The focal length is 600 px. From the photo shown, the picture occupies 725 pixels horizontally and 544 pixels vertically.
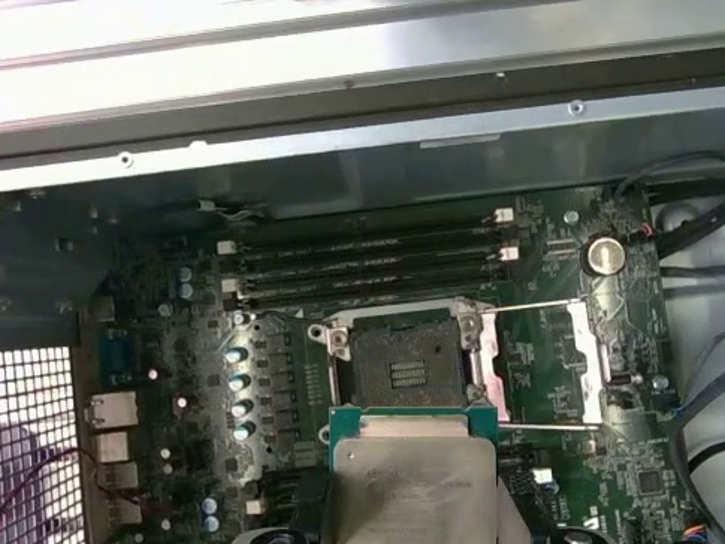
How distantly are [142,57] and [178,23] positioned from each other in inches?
1.20

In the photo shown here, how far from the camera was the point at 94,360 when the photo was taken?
1.020 ft

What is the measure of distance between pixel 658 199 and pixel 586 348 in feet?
0.32

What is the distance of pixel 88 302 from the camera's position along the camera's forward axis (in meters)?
0.31

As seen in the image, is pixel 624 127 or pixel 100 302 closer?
pixel 624 127

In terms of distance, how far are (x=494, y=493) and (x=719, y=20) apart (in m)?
0.33

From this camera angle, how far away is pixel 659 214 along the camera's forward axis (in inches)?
13.25

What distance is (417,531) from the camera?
15.4 centimetres

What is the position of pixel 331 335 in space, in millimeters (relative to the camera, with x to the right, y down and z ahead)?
(-17, 34, 320)

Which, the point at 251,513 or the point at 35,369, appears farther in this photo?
the point at 251,513

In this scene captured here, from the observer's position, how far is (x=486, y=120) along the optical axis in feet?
0.58

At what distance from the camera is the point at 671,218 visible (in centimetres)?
33.4

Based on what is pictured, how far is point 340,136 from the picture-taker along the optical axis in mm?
179

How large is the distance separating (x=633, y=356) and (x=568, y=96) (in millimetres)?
190

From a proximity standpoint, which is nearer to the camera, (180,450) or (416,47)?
(180,450)

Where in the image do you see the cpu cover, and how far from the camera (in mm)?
[550, 348], 318 mm

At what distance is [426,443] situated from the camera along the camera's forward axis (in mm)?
155

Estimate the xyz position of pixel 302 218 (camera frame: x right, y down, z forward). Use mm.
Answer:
(-33, -29, 330)
